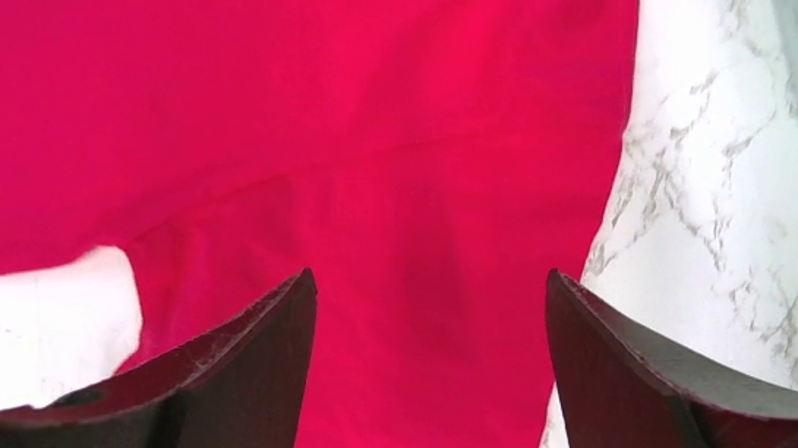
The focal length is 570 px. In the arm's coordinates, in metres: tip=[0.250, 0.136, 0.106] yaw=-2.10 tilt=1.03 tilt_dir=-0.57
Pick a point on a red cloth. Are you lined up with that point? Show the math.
Red cloth: at (255, 68)
Where the gripper would land if lowered straight down: (414, 294)
Error right in the image ≈ -0.069 m
Error up in the image ≈ 0.096 m
Image right, in the arm's axes = (cos(yaw), sin(yaw)) = (cos(-2.10), sin(-2.10)) = (-0.505, -0.863)
Image up, in the arm's axes = (-sin(yaw), cos(yaw)) = (0.863, -0.505)
Move = error right × image right + error up × image up = -0.069 × (-0.505, -0.863) + 0.096 × (0.863, -0.505) = (0.118, 0.011) m
Target = tip + move = (0.250, 0.136) + (0.118, 0.011) = (0.368, 0.147) m
Distance to move = √(0.118² + 0.011²) = 0.119 m
Lined up (within 0.02 m)? 0.119 ≥ 0.02, so no
